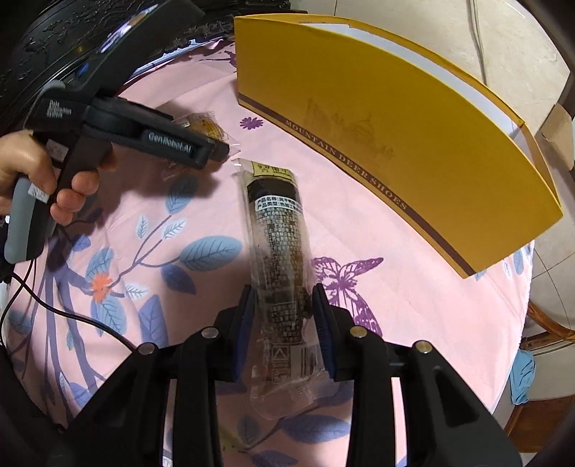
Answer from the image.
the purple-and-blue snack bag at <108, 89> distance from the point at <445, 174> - Not in frame
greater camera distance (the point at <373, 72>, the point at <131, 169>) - The point at <131, 169>
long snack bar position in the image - <280, 258>
